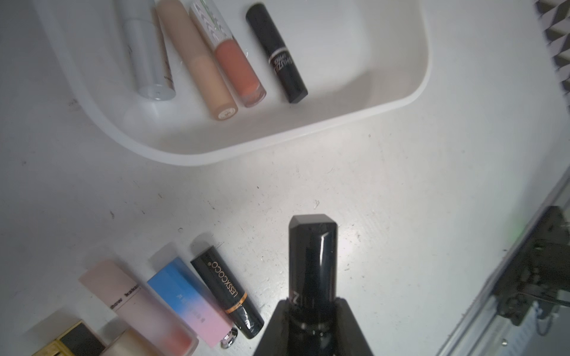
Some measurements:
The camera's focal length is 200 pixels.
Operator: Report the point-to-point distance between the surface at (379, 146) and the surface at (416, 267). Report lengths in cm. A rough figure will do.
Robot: Approximately 15 centimeters.
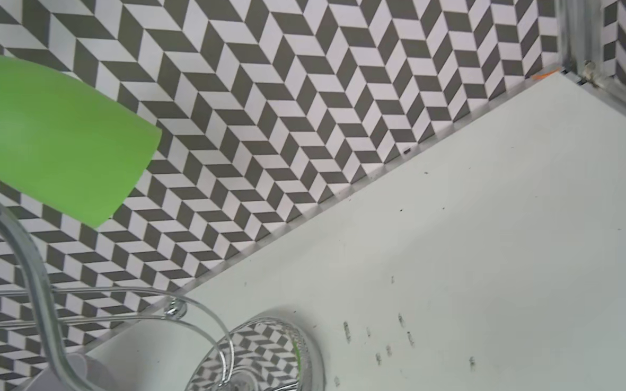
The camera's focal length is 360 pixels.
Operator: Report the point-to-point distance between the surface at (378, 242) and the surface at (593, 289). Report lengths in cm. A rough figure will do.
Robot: Approximately 19 centimeters.
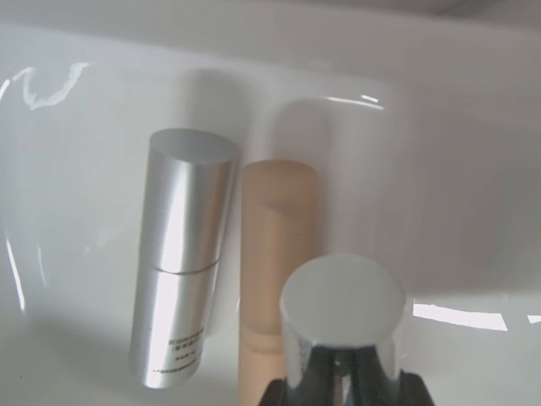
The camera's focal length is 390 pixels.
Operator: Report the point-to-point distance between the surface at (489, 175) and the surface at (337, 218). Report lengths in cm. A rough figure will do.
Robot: Approximately 4 centimeters.
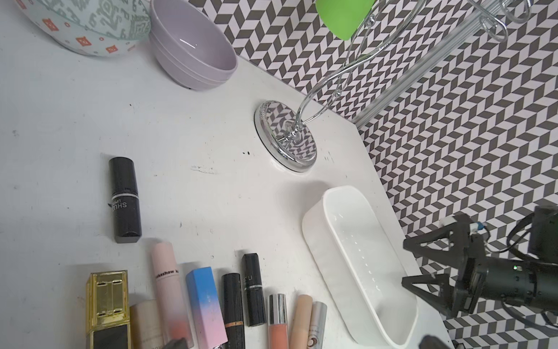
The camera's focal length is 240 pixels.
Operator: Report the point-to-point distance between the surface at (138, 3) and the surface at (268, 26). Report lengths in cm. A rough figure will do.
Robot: Approximately 29 centimeters.
